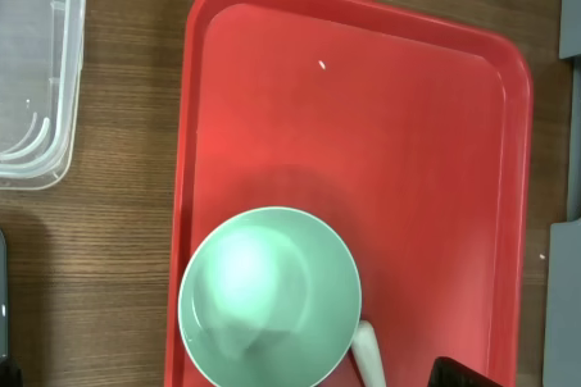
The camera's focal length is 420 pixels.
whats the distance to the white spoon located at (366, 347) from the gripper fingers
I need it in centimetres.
24.8 cm
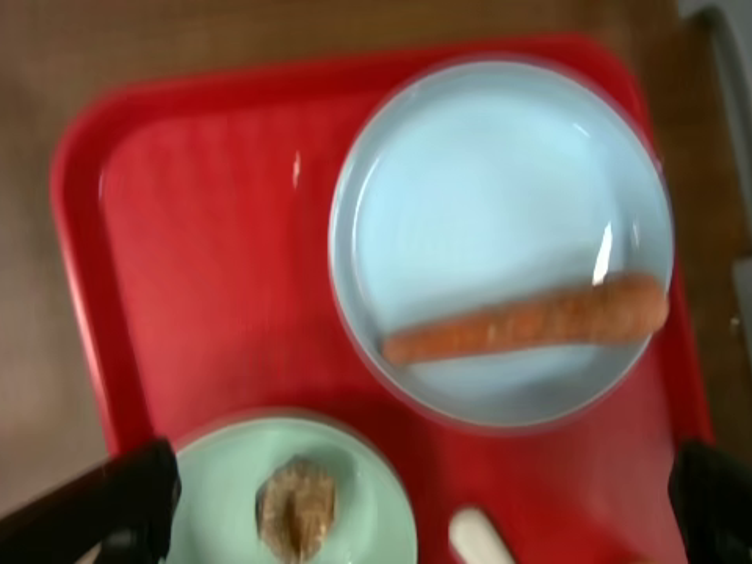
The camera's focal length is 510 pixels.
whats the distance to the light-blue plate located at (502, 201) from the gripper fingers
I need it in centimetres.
20.0 cm
